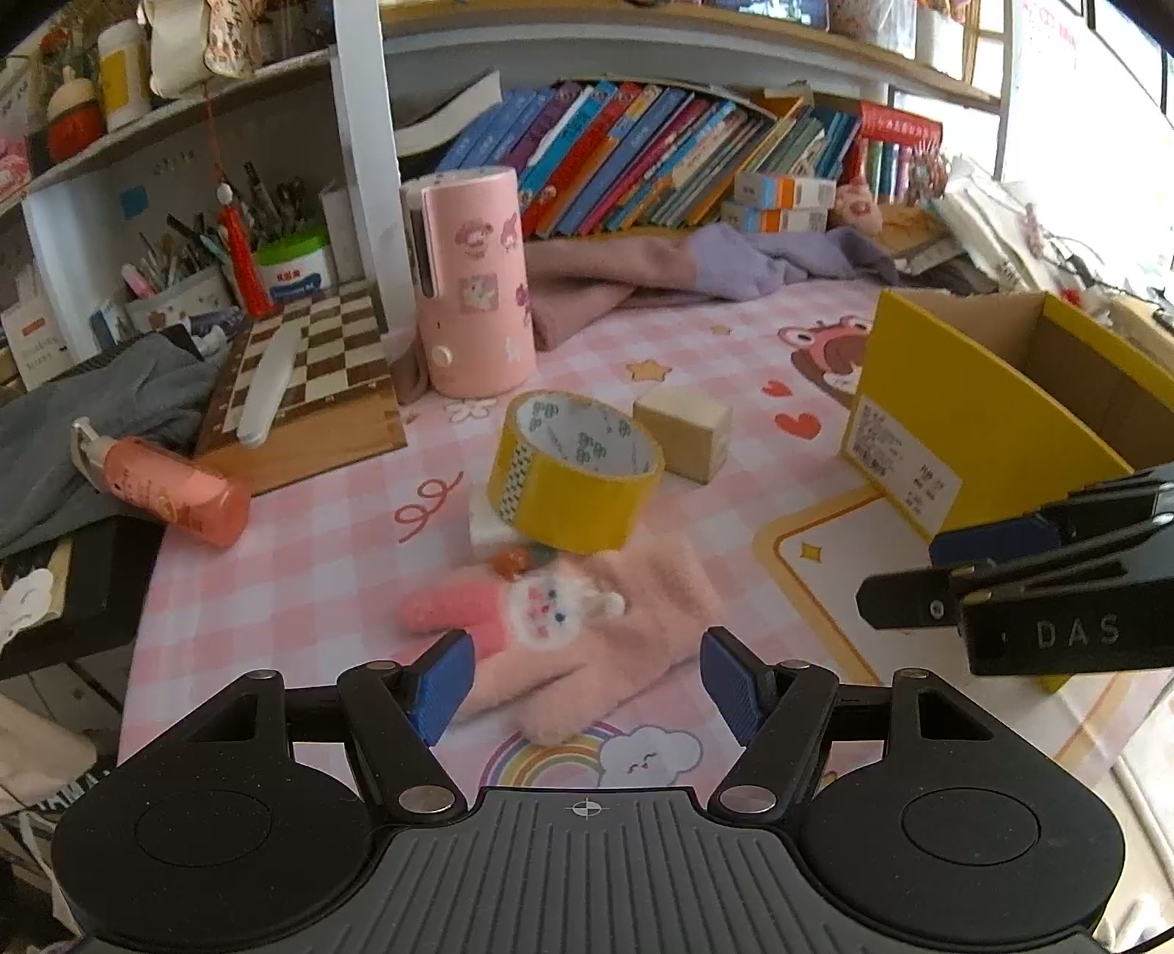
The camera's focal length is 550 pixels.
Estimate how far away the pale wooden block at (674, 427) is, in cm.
32.6
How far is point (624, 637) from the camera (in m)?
0.232
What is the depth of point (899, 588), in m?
0.153
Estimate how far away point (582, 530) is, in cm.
25.5
